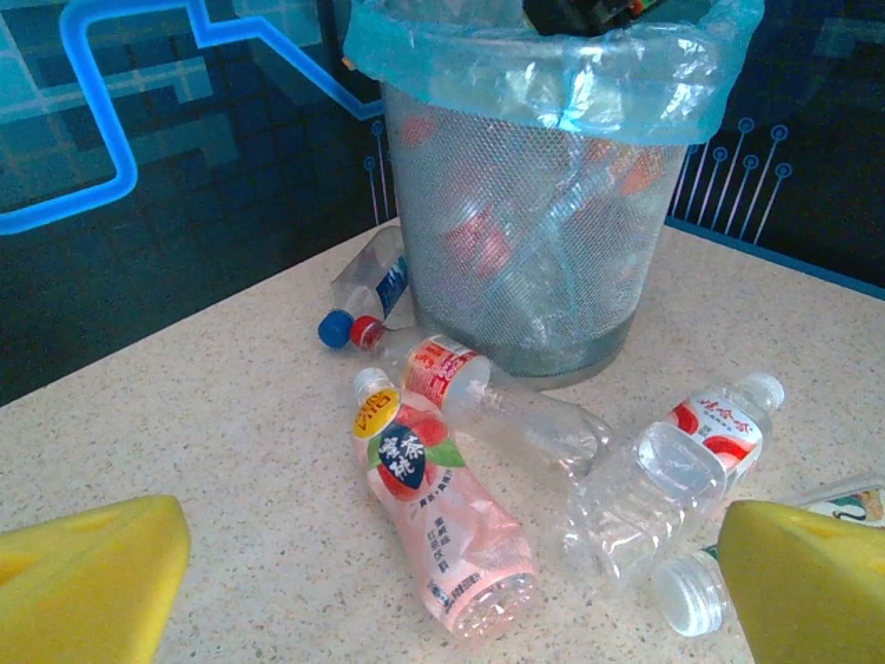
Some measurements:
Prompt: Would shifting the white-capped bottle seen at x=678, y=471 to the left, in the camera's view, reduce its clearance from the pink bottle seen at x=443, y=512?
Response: Yes.

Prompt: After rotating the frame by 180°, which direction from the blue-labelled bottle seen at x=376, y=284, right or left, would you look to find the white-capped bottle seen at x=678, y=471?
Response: Left.

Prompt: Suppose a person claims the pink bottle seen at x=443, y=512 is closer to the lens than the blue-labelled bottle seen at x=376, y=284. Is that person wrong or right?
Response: Right.

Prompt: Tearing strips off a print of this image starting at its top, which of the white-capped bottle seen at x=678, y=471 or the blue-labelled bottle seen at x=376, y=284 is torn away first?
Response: The blue-labelled bottle.

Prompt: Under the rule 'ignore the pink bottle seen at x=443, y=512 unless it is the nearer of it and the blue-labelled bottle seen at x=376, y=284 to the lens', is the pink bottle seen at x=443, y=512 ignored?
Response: No.

